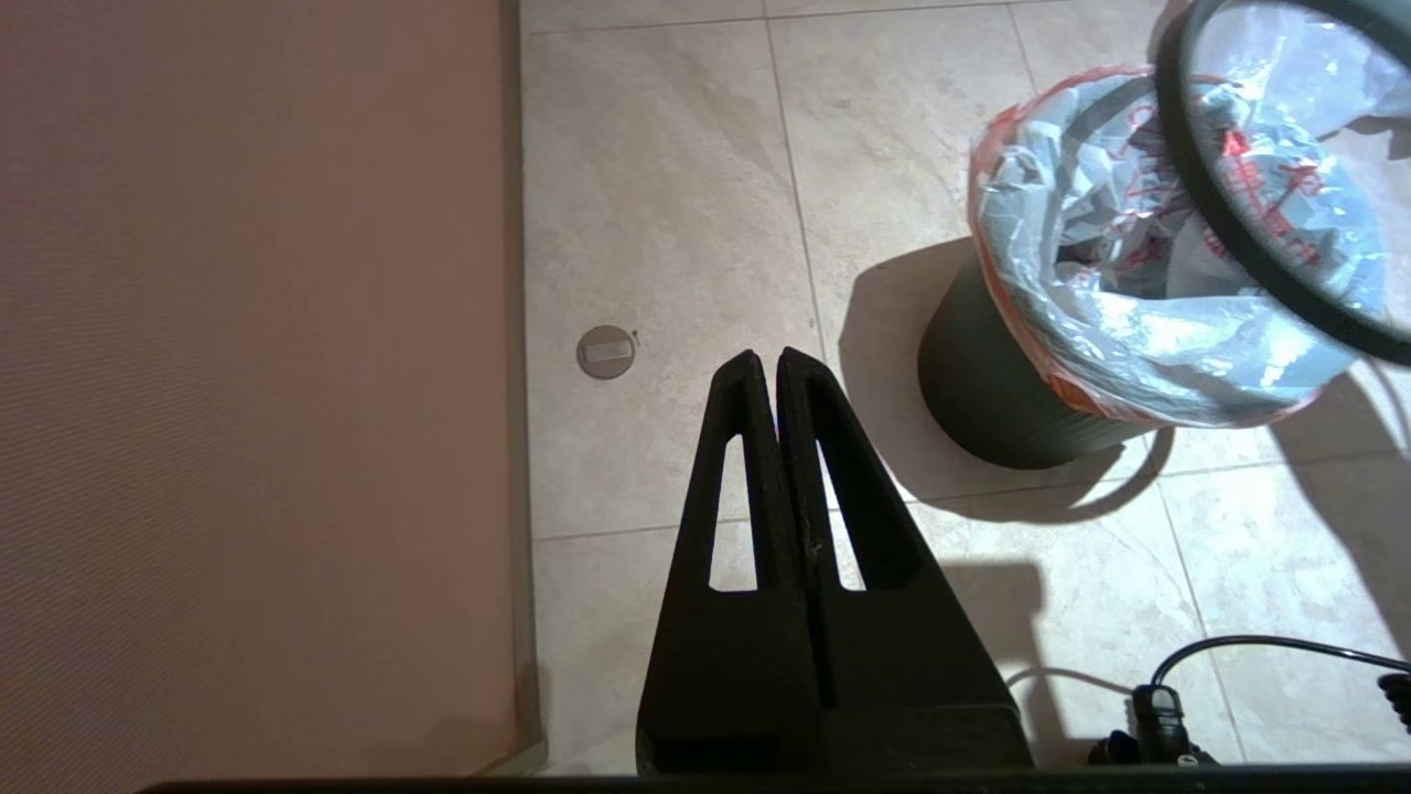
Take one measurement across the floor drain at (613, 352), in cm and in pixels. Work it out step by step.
Physical size ≈ 5.7 cm
Endpoints: (578, 352), (634, 352)
Apparent size = 634 - 578 = 56 px
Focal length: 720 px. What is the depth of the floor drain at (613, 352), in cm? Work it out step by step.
Depth = focal length × physical size / apparent size = 720 × 5.7 / 56 = 73.3 cm
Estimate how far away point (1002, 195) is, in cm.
45.7
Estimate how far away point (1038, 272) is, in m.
0.439
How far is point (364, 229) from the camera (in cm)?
40.5
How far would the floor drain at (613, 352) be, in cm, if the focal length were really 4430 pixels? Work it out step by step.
Depth = focal length × physical size / apparent size = 4430 × 5.7 / 56 = 450.9 cm
